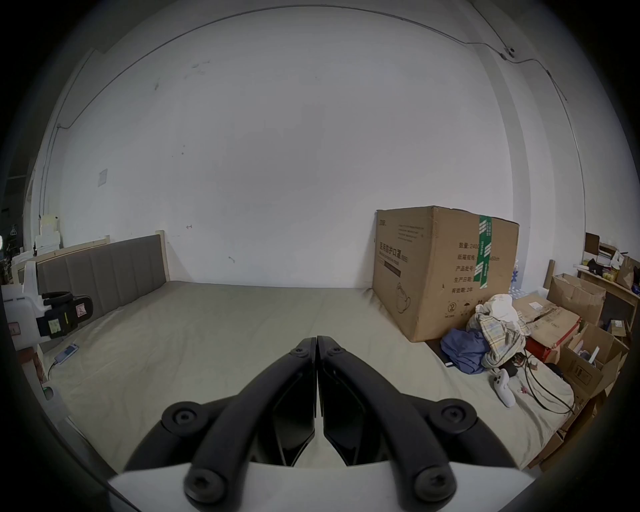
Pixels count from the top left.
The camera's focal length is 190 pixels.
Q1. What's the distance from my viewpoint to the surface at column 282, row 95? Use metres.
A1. It's about 0.945 m away.

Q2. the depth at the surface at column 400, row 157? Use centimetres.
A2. It's 105.0 cm away.

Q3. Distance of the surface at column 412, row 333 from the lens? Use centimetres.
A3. 62.2 cm.

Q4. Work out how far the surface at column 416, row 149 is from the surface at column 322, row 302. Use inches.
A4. Roughly 45.3 in.

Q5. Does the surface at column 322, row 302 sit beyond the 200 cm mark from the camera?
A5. No.

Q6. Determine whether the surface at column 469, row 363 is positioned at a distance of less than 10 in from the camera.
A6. No.

